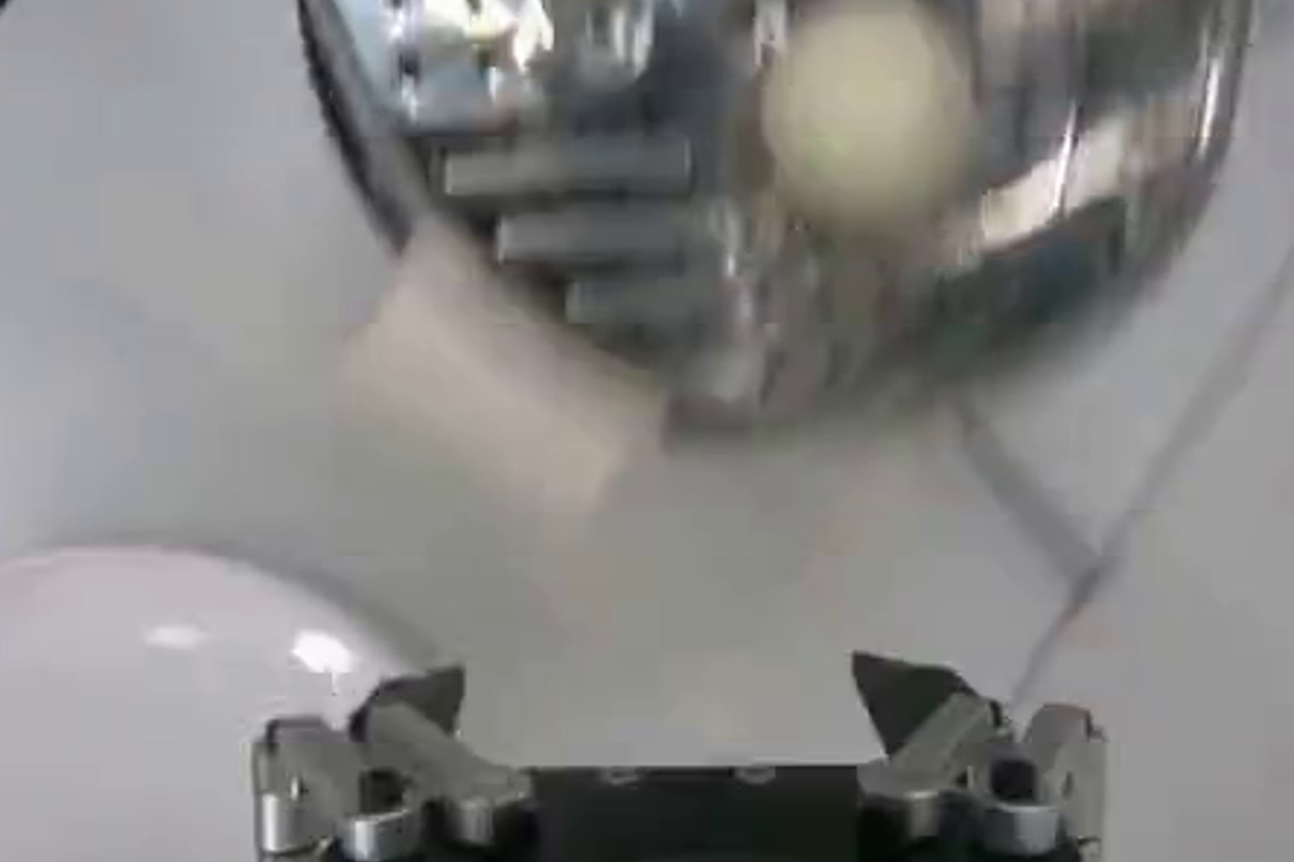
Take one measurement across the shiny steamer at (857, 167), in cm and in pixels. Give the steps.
Real size ≈ 26.0 cm
Opposite edges: (354, 167), (1216, 167)
Apparent size = 1216 - 354 = 862 px
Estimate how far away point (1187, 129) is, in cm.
27.6
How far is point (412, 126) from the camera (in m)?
0.302
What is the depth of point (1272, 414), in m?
0.559
